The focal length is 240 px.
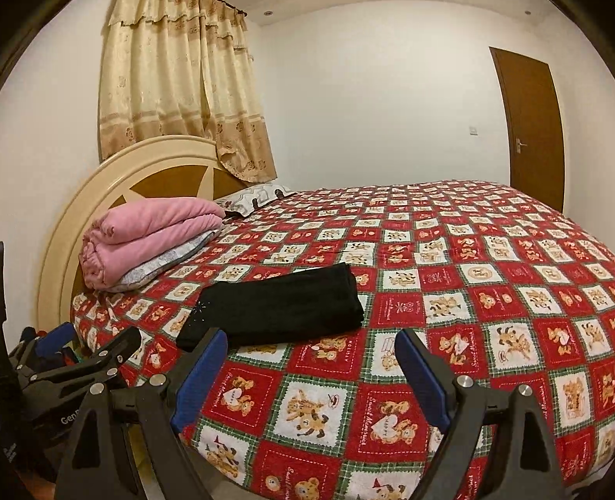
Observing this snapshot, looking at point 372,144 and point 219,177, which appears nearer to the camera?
point 219,177

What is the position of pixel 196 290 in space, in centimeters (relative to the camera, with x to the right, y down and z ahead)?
(-26.0, 9.3, 51.4)

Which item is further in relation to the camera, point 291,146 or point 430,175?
point 291,146

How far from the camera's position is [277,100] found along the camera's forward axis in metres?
2.21

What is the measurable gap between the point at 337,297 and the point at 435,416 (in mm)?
279

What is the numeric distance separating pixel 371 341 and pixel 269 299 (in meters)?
0.18

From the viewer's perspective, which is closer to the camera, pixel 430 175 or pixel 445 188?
pixel 445 188

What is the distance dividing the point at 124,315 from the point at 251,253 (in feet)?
1.33

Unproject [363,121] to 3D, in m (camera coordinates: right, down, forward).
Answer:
(0.550, -1.281, 2.080)

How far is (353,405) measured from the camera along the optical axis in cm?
22.0

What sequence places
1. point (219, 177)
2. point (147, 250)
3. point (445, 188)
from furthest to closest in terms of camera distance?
point (219, 177) → point (445, 188) → point (147, 250)

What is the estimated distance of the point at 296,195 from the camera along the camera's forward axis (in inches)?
61.72

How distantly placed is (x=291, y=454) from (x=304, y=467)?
0.84 inches

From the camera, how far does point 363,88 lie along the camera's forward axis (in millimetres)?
1939

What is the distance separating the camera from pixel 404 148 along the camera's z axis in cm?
207.1

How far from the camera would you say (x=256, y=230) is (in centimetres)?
87.2

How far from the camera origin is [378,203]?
0.99m

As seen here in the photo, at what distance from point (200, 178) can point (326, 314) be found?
1.30 meters

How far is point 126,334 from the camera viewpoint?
125mm

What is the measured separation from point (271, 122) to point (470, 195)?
2021mm

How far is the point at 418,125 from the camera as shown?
193.6 cm

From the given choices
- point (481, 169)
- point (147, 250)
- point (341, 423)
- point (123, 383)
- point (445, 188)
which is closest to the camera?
point (123, 383)

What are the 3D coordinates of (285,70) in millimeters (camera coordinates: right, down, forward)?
(-236, -1945, 2039)
